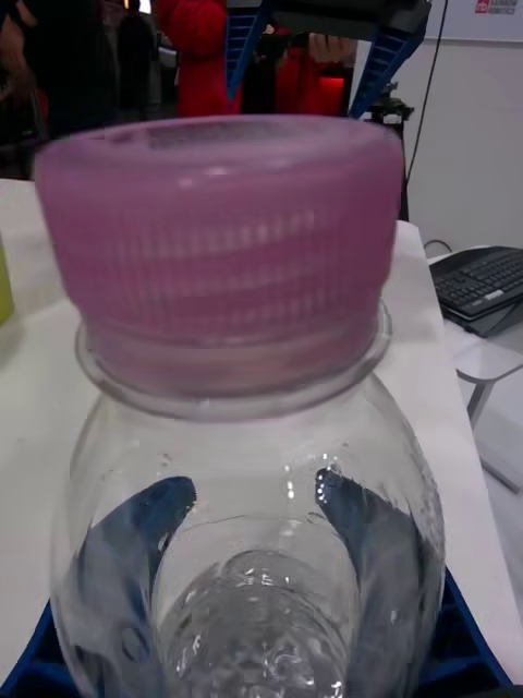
In the real scene, the surface at (478, 74) and the surface at (17, 413) are separated by 208.6 centimeters, point to point.
The depth of the surface at (478, 74) exceeds that of the surface at (17, 413) by 138.2 centimeters.
distance from the surface at (40, 569) to the surface at (47, 503) is roughly 4.3 centimeters
The distance of the surface at (507, 410) from the surface at (452, 158) is about 110.5 centimeters.
Between the surface at (452, 158) and the surface at (40, 569), the object deeper in the scene is the surface at (452, 158).
